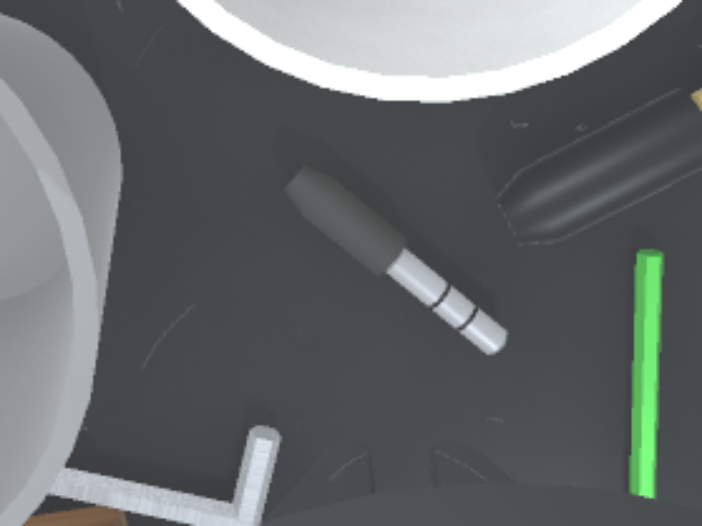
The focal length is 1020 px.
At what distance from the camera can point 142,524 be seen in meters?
0.234

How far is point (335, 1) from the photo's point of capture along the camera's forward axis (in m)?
0.155

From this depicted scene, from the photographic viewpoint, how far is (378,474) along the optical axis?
23.2cm

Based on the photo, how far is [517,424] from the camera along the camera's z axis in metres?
0.229

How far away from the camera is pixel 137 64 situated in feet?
0.667

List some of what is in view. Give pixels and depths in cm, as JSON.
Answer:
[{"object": "plug", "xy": [386, 252], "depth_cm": 20.6}, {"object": "hex key", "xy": [184, 504], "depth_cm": 22.7}]

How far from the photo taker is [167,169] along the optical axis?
21.0 centimetres

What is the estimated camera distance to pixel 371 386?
22.6 cm
